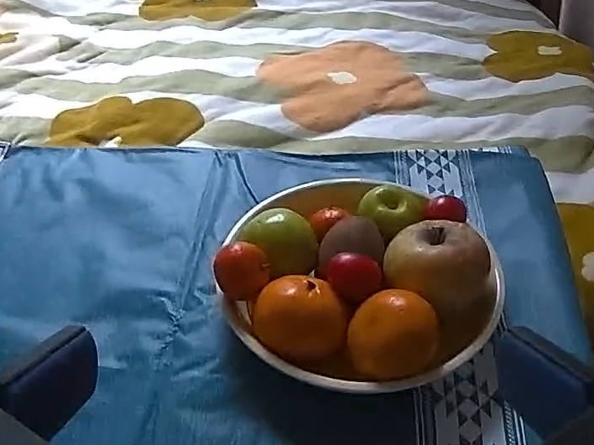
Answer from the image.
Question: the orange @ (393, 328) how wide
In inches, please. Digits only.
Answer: 2

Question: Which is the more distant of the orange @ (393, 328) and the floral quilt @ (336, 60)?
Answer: floral quilt

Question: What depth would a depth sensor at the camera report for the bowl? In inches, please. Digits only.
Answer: 15

